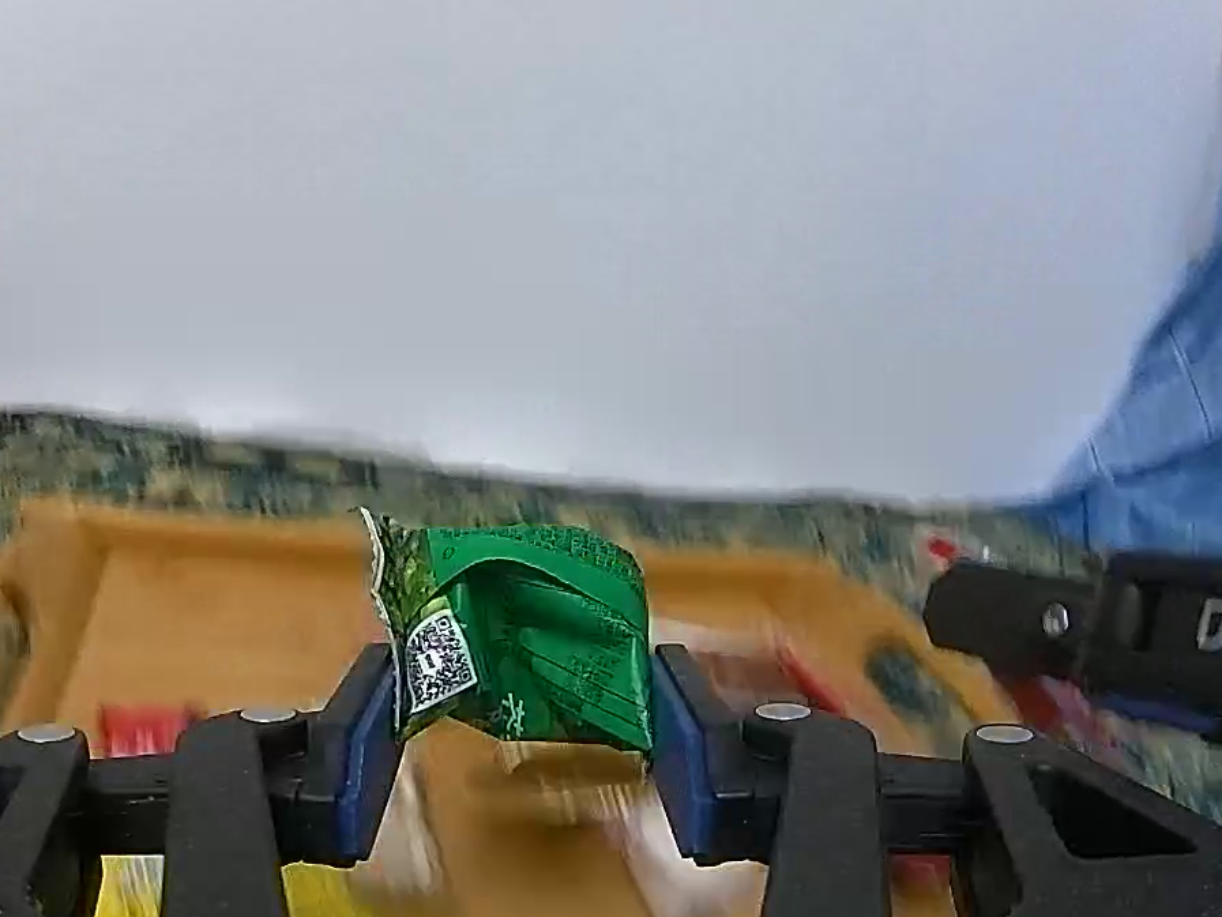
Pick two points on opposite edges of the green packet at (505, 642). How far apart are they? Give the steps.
Actual size ≈ 3.2 cm
Edge pixels: (499, 737), (513, 526)
Apparent size = √((513 - 499)² + (737 - 526)²) = 211 px
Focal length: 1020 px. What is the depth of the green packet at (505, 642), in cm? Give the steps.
Distance from the camera = focal length · actual size / apparent size = 1020 · 3.2 / 211 = 15.5 cm
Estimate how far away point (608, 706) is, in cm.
14.4
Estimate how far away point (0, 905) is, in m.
0.061
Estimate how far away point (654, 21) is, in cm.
62.4
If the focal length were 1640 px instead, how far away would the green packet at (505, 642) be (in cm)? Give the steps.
Distance from the camera = focal length · actual size / apparent size = 1640 · 3.2 / 211 = 24.9 cm
